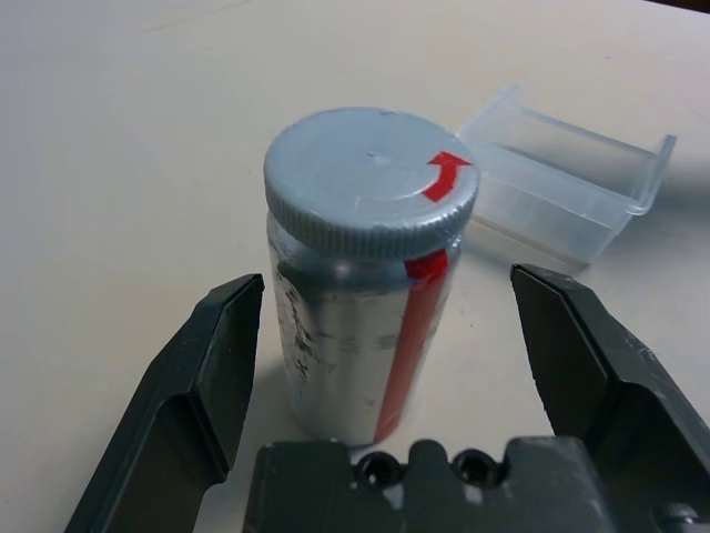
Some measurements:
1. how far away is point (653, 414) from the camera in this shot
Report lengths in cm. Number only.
7.0
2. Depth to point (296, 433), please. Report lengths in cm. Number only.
16.8
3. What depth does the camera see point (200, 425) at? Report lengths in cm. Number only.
8.0
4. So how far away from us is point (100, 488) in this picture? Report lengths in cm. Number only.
6.1
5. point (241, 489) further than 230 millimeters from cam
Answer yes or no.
no
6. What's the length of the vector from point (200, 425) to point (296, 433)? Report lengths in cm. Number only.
9.5
